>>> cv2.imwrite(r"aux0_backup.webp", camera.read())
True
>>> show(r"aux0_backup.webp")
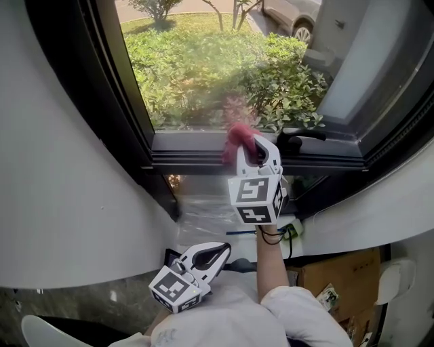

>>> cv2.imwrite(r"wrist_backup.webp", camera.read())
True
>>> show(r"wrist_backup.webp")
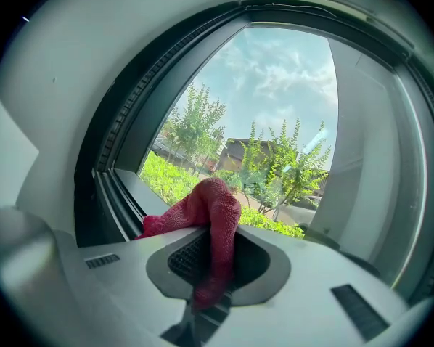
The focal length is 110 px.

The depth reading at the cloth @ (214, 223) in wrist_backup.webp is 0.085 m.
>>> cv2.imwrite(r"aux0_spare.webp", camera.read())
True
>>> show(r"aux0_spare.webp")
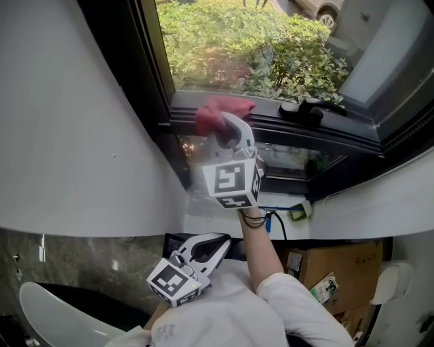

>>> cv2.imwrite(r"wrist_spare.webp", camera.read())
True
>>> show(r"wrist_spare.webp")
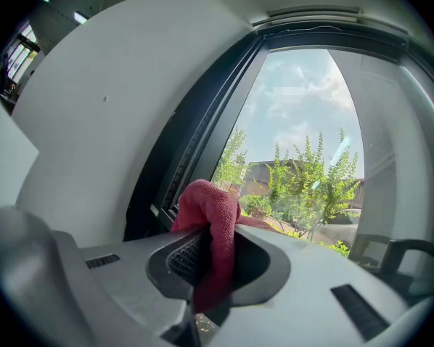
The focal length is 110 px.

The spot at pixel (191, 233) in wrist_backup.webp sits 0.079 m from the camera.
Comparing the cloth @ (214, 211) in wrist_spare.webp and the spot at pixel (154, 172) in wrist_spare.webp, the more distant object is the spot at pixel (154, 172) in wrist_spare.webp.
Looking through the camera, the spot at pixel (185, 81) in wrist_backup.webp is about 0.216 m away.
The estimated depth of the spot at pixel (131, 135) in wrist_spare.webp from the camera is 0.141 m.
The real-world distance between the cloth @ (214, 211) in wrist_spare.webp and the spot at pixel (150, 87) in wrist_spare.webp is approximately 0.209 m.
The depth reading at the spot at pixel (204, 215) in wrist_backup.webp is 0.099 m.
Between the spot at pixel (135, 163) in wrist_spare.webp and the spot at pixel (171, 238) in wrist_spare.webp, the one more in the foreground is the spot at pixel (171, 238) in wrist_spare.webp.
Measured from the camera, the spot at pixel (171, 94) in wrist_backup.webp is 0.205 m away.
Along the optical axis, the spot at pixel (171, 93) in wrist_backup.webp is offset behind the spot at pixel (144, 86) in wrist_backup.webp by 0.051 m.
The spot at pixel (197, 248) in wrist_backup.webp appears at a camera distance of 0.076 m.
